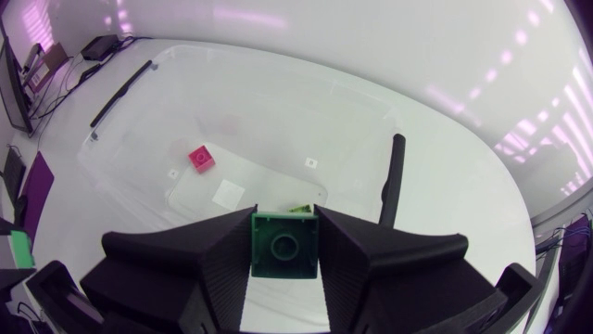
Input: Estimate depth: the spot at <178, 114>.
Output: Around 383 millimeters
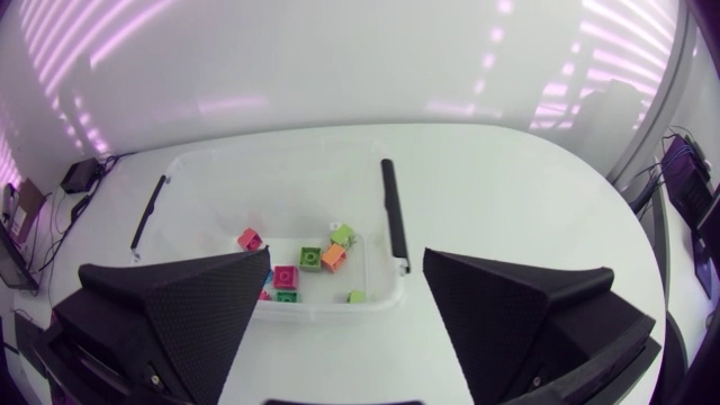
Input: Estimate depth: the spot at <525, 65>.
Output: Around 446 millimeters
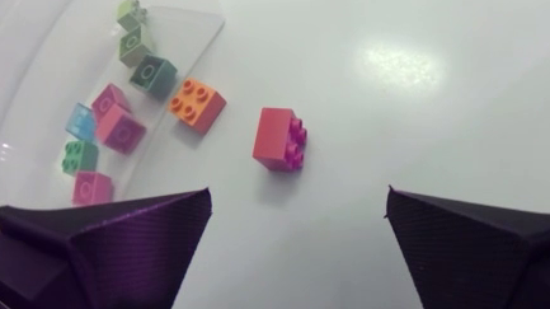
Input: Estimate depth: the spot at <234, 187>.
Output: Around 197 millimeters
